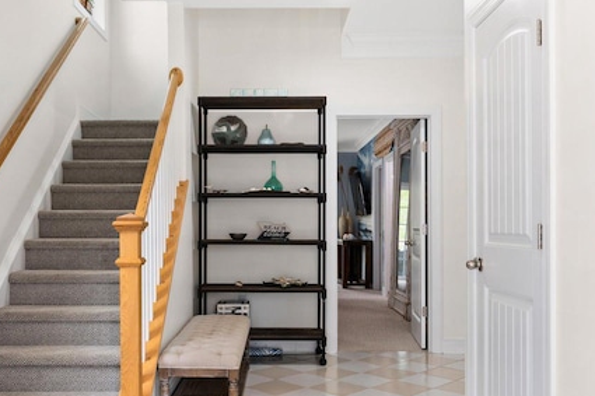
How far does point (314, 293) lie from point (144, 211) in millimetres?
2409

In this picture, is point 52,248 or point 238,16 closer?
point 52,248

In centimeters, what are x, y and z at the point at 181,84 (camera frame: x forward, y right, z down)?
(415, -82, -79)

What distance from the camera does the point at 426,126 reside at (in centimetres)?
516

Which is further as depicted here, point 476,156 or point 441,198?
point 441,198

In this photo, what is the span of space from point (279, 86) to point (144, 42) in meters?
1.87

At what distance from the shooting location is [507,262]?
2440 millimetres

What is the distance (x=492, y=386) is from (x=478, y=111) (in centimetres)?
126

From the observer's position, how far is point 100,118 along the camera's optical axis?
568cm

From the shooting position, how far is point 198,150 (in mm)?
4892

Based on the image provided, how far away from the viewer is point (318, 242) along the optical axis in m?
4.79

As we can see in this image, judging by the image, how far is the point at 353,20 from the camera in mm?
4571

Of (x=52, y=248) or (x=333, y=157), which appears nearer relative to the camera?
(x=52, y=248)

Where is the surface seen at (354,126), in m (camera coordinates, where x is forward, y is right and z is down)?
(8.95, 0.86, -1.06)

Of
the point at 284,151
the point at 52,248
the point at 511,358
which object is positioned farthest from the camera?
the point at 284,151

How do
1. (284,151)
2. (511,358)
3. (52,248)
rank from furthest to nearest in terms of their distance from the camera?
1. (284,151)
2. (52,248)
3. (511,358)

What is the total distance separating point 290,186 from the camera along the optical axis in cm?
507

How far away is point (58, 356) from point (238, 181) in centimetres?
237

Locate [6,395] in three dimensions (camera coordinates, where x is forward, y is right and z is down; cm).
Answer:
(294, -149, 101)

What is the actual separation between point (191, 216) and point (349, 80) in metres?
1.76

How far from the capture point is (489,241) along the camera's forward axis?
2.67m

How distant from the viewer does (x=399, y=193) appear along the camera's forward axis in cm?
721

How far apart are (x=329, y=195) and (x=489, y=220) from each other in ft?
7.75
